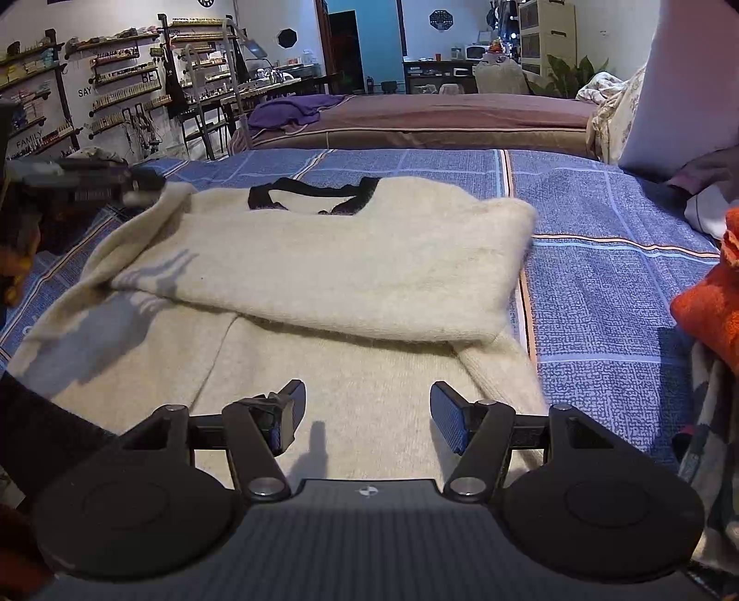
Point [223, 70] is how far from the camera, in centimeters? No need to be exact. 345 centimeters.
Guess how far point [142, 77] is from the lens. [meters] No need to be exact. 2.26 meters.
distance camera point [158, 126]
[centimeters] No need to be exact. 266 centimeters.
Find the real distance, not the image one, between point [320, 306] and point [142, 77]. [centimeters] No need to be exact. 369 centimeters.
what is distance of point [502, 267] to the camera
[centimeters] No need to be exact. 24 centimeters.
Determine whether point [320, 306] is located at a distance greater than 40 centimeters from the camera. Nope.
